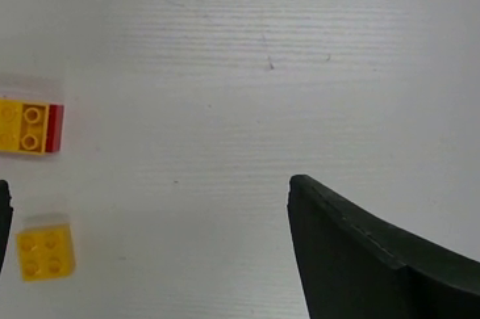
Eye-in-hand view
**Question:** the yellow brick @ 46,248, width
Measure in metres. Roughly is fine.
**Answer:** 0.04 metres

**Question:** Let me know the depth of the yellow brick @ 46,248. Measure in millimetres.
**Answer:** 333 millimetres

